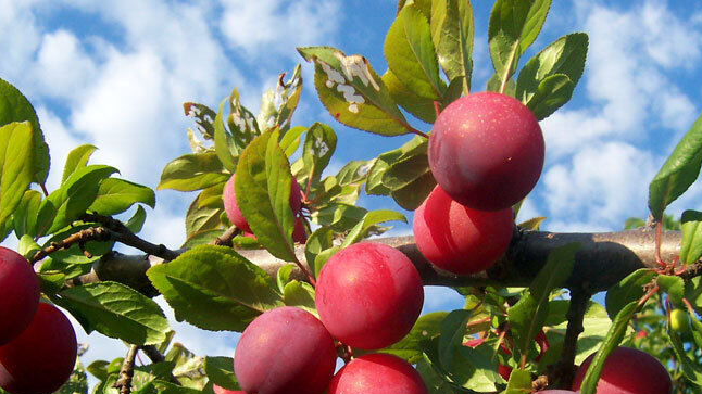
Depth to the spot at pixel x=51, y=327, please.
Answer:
0.403 meters
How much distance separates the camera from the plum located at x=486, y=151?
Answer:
0.329 meters
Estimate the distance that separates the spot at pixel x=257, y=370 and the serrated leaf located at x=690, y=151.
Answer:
0.175 meters
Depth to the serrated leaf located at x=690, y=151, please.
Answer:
0.347 meters
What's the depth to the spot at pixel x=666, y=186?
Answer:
0.359 meters
